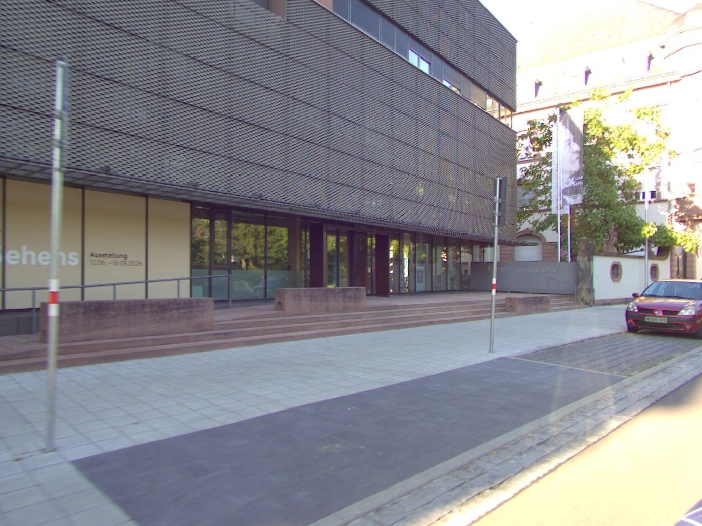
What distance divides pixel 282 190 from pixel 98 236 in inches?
220

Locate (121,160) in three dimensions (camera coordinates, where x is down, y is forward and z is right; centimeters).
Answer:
(-217, 1052, -502)

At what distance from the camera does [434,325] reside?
13761 mm

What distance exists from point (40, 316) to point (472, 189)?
21.7 metres

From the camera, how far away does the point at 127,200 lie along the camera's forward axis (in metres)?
11.5

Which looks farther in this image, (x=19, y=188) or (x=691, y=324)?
(x=691, y=324)

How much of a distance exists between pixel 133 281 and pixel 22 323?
2375 mm

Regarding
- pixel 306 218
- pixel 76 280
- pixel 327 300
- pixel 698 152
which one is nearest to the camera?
pixel 76 280

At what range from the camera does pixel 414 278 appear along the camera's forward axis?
22.9 metres

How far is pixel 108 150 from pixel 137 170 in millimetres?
768

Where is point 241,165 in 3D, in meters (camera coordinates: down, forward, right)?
(-2.54, 13.34, -2.97)

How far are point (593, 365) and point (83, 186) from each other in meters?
10.8

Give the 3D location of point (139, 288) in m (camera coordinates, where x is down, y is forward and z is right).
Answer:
(0.60, 11.68, -5.14)

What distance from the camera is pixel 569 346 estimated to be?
10614 mm

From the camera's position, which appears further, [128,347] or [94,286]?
[94,286]

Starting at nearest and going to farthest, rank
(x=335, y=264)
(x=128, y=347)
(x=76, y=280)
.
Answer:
(x=128, y=347), (x=76, y=280), (x=335, y=264)

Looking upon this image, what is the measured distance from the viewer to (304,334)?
422 inches

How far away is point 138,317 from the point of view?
8.68 metres

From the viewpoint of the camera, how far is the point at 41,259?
980cm

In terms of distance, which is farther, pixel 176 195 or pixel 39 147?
pixel 176 195

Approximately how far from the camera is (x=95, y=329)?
810cm

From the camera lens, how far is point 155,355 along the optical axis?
8107 millimetres

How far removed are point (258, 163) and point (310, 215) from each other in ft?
8.74
